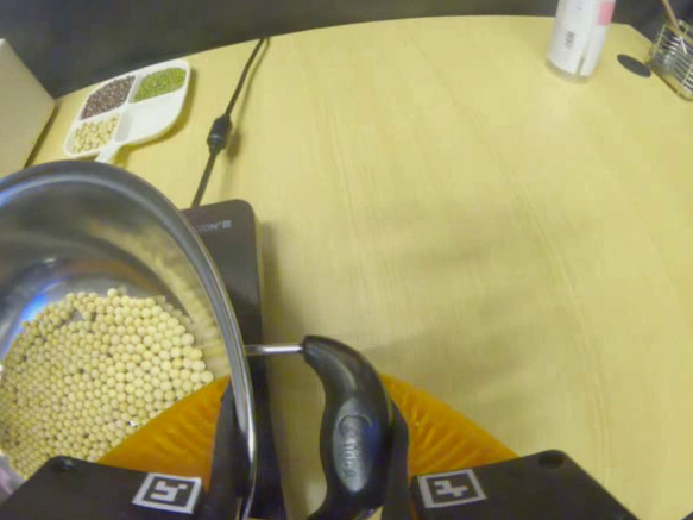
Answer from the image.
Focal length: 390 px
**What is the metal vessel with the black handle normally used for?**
It is normally used for cooking food.

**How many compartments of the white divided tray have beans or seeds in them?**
Three

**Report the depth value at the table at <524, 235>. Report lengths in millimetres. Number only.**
160

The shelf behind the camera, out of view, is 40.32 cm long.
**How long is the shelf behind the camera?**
40.32 cm

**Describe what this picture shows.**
A gripper holds the black handle of a metal pot with pale round beans in it, above a light wooden table with a white divided tray, a cable and a bottle.

